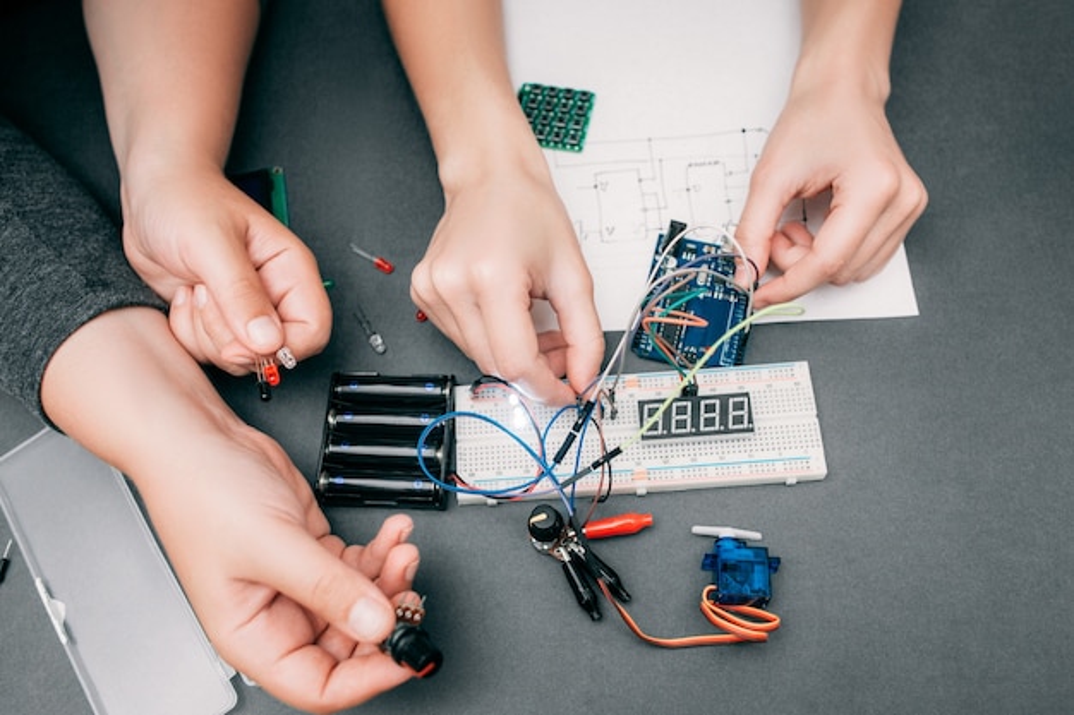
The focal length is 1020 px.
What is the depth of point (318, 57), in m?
0.531
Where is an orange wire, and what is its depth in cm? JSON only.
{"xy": [714, 616], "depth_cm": 42.5}
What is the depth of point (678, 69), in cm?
50.7
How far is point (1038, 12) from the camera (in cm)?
51.5
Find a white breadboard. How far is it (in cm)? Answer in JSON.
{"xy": [654, 458], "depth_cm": 45.1}
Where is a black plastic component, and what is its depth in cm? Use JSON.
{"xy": [386, 441], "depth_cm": 46.1}
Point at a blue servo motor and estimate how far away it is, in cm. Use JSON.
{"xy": [738, 568], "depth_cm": 42.5}
